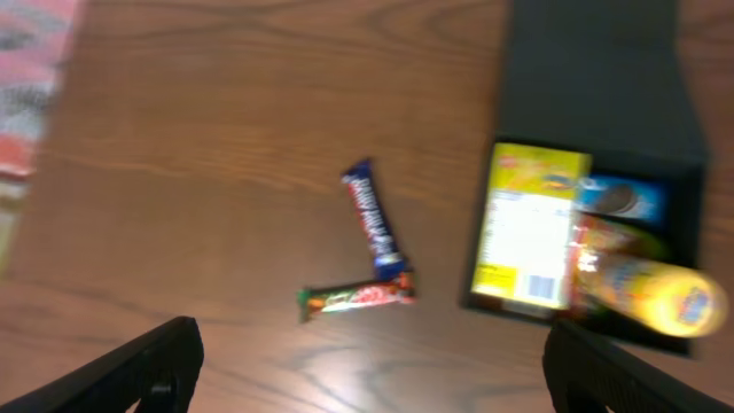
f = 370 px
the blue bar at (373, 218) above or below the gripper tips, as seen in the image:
above
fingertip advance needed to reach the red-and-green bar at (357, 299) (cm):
27.2
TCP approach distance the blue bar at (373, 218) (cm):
32.7
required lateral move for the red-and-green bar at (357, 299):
left
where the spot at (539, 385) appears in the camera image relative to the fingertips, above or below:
below
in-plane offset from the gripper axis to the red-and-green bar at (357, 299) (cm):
left by 1.5; down by 21.7
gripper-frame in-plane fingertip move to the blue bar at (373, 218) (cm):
right by 0.4; down by 13.9
